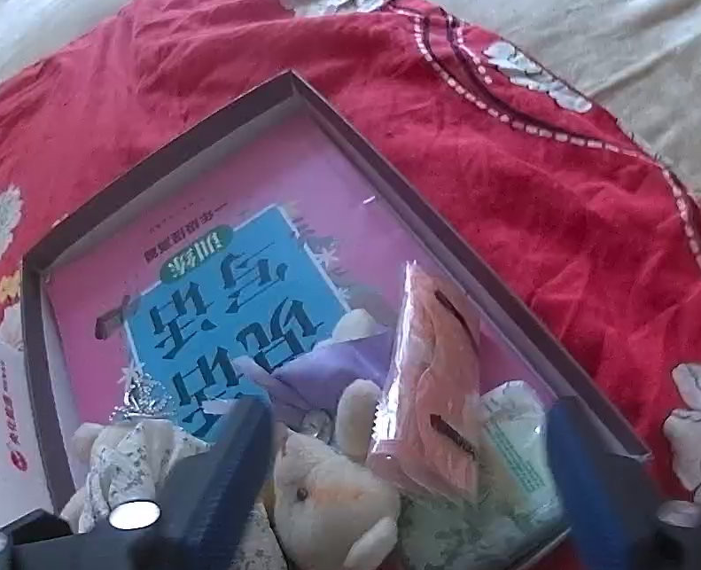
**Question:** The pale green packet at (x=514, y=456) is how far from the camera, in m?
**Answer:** Roughly 0.181 m from the viewpoint.

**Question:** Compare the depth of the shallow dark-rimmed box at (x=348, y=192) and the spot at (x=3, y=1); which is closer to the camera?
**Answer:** It's the shallow dark-rimmed box at (x=348, y=192).

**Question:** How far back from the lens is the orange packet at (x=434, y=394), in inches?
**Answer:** 6.9 in or so.

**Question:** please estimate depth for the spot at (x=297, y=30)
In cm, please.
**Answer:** Approximately 38.2 cm.

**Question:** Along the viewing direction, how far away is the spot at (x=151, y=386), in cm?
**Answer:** Estimated at 27.4 cm.

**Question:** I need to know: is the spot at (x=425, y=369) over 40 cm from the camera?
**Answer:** No

